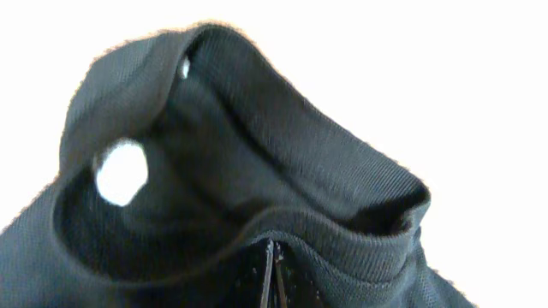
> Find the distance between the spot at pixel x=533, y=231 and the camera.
12.3 cm
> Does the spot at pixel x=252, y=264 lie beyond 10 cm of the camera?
no
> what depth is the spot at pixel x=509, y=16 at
13.5 cm
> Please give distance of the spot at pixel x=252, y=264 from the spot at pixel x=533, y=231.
13.1 cm
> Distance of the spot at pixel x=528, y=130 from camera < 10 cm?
no
